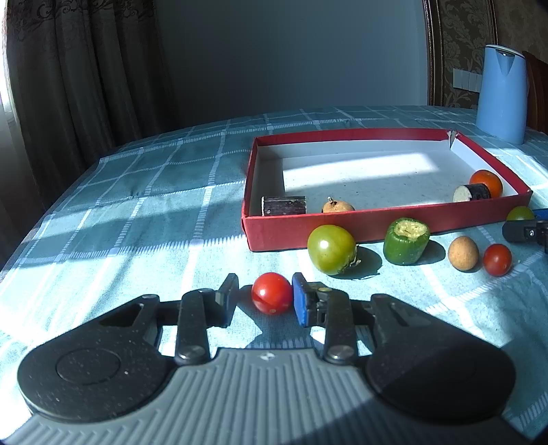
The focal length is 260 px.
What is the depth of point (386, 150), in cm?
32.8
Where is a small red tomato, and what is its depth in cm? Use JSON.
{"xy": [271, 293], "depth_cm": 13.6}
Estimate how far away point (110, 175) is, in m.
0.407
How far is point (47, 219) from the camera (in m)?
0.294
